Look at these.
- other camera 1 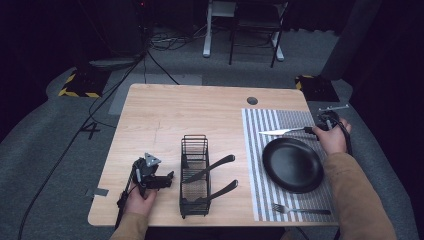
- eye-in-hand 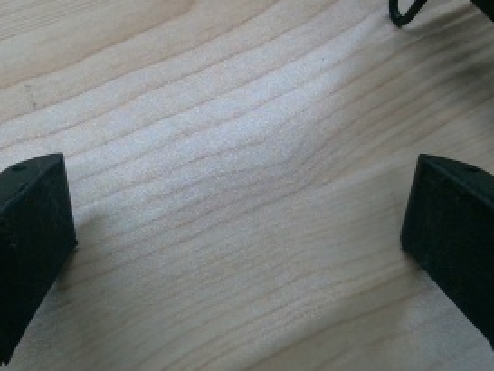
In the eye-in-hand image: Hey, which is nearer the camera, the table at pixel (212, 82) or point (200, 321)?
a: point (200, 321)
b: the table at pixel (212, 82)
a
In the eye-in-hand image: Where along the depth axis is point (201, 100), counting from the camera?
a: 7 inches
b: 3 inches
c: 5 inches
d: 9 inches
c
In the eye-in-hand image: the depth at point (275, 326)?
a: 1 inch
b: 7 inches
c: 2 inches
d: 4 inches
d
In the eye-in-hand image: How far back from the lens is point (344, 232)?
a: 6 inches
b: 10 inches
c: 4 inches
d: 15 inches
c
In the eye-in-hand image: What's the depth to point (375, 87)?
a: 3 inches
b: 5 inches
b
